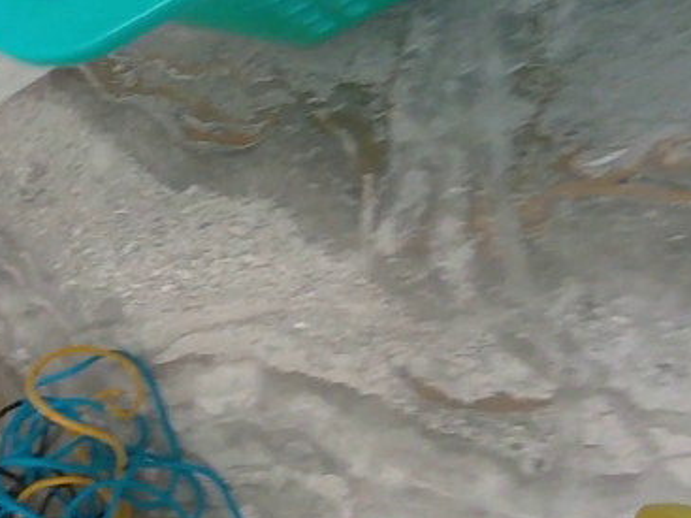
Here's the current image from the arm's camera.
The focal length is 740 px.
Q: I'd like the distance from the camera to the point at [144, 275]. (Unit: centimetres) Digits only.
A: 23.7
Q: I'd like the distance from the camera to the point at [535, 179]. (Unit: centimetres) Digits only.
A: 20.2
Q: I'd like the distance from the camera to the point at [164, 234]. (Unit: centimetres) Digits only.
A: 23.6
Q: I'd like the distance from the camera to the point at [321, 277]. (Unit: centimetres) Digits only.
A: 21.8
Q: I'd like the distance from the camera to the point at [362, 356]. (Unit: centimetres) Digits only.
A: 21.1
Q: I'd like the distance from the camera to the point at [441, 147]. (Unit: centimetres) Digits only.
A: 21.1
